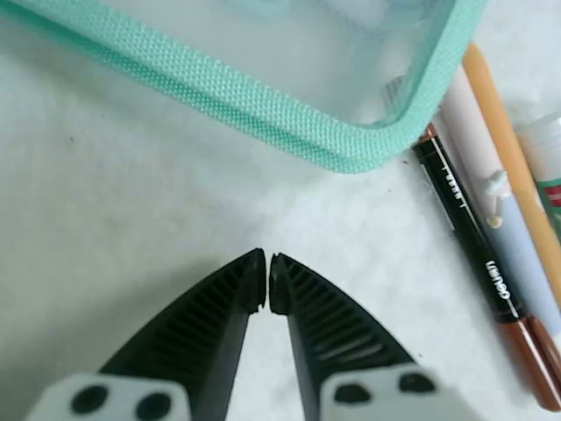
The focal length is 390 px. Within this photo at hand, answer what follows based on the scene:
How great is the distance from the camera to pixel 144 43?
0.367ft

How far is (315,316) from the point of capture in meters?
0.10

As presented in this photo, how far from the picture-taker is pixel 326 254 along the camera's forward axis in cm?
14.5

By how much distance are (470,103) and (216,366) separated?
5.19 inches

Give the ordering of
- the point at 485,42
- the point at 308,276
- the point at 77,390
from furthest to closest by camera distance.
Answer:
the point at 485,42 → the point at 308,276 → the point at 77,390

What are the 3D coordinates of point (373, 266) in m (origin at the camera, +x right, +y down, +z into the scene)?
(0.031, 0.021, 0.148)

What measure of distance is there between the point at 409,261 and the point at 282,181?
57 mm

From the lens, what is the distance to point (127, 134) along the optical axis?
13.4 centimetres

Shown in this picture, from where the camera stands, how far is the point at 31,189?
12.7cm

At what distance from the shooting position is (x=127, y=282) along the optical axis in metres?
0.13

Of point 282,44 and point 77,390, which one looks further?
point 282,44

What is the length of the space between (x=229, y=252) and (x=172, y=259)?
0.02 m

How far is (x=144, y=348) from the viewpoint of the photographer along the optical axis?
90 millimetres

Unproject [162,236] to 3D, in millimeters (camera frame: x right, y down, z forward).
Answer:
(-43, 9, 134)

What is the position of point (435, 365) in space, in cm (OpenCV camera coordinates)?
(5.4, 5.7, 14.7)

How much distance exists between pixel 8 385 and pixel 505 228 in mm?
176

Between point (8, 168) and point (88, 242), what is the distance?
3.4 cm

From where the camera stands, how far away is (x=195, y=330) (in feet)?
0.31

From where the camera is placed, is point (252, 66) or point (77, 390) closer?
point (77, 390)

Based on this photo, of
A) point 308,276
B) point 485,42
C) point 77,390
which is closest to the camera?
point 77,390

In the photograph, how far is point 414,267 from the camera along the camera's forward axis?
0.15 metres

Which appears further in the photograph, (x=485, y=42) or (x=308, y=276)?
(x=485, y=42)

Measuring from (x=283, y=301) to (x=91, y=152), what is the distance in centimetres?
8.0
